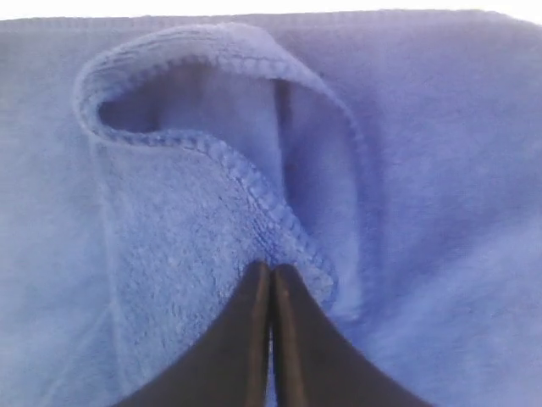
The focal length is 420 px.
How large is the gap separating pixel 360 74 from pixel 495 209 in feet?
0.215

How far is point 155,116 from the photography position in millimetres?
162

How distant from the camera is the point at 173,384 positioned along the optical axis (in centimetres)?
6.3

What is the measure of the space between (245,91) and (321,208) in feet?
0.172

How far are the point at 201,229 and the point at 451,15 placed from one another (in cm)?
11.2

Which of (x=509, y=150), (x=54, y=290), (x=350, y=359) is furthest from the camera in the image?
(x=54, y=290)

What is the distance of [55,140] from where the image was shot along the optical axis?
0.173 m

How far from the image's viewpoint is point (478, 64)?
0.140m

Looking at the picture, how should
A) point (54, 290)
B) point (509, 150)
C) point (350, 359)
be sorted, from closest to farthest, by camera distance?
1. point (350, 359)
2. point (509, 150)
3. point (54, 290)

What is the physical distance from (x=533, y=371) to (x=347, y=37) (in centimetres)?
12.9

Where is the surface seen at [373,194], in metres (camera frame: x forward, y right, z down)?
(0.153, 0.038, 0.004)

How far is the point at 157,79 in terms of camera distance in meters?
0.161

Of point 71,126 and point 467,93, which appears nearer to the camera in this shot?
point 467,93

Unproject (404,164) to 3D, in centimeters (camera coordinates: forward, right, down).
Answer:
(15.0, 4.8, -0.7)

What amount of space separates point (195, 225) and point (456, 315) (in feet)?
0.311

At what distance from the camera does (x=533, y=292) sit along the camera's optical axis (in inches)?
5.34

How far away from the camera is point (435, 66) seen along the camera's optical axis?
0.474ft

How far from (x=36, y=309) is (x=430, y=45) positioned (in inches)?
7.11

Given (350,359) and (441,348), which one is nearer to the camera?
(350,359)

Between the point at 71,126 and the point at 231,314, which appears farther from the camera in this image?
the point at 71,126

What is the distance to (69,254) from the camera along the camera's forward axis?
0.557 feet

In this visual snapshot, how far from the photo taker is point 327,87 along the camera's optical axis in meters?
0.154

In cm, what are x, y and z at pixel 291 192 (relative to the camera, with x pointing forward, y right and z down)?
(15.5, 0.8, 0.3)
